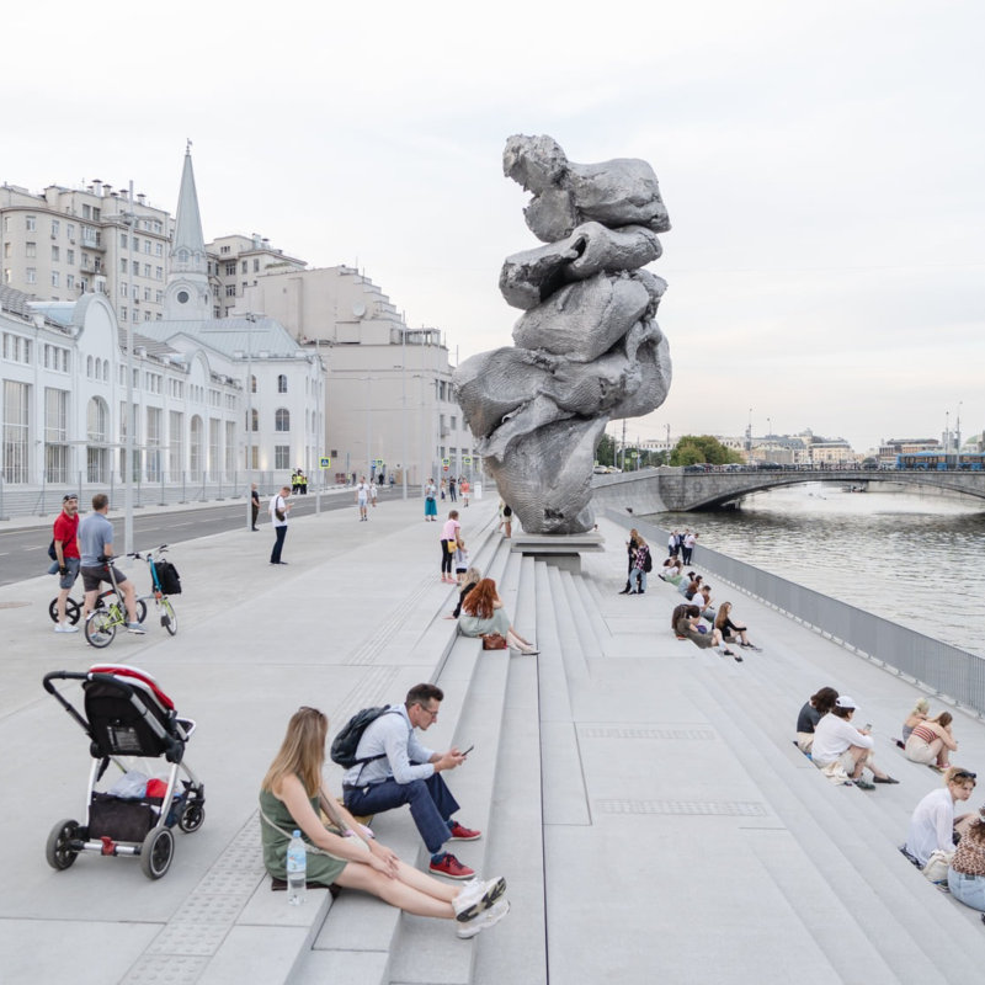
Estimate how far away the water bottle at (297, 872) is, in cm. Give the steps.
Edges: (296, 829), (296, 905)
Actual size ~ 36.1 cm
Size in pixels = 905 - 829 = 76 px
Focal length ~ 950 px
Distance = focal length * actual size / size in pixels = 950 * 36.1 / 76 = 451.2 cm
